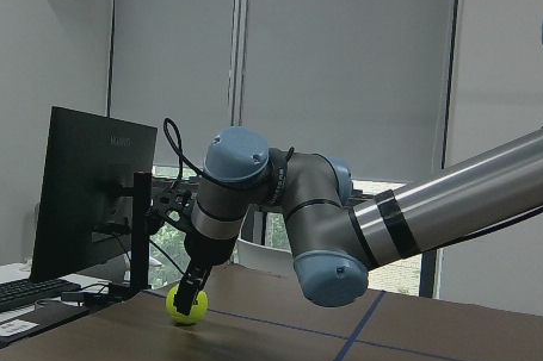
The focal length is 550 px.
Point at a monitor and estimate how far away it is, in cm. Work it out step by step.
Pixel: (97, 155)
Edge pixels: (90, 267), (106, 117)
Apparent size = √((106 − 90)² + (267 − 117)²) = 151 px
Real size ≈ 31.5 cm
Distance from the camera = focal length × real size / apparent size = 550 × 31.5 / 151 = 114.7 cm
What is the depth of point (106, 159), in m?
1.16
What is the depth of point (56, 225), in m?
1.00
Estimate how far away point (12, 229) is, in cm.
245.6
